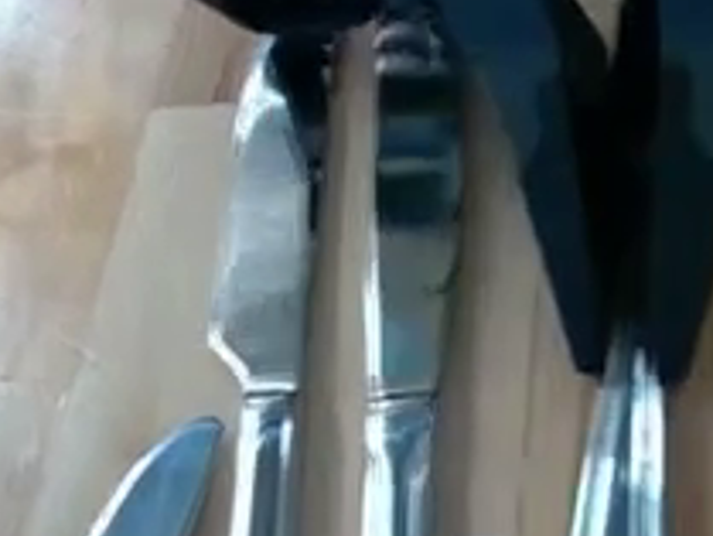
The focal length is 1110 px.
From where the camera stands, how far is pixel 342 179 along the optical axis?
0.790 ft

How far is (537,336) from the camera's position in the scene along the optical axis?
0.676ft

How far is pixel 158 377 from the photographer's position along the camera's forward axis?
0.229 m

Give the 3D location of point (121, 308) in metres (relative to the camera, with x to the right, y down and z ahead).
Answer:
(-0.046, 0.009, 0.241)

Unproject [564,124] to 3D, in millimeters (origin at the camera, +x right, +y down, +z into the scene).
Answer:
(34, -23, 181)

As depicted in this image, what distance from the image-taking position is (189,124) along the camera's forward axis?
0.262 m

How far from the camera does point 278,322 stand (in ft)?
0.742

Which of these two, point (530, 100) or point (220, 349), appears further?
point (220, 349)

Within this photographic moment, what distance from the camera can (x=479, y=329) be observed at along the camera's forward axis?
211 mm

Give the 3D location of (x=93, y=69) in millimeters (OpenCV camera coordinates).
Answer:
(-58, -44, 280)

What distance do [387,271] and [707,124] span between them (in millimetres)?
74

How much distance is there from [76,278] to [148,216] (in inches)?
0.76

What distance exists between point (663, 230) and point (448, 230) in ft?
0.176

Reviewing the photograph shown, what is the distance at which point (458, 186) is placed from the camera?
227 millimetres

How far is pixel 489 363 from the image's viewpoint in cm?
20.6

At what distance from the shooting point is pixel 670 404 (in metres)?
0.190

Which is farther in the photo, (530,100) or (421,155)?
(421,155)

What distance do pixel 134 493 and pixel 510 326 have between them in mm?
76

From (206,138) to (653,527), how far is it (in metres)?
0.134

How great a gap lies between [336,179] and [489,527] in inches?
3.38
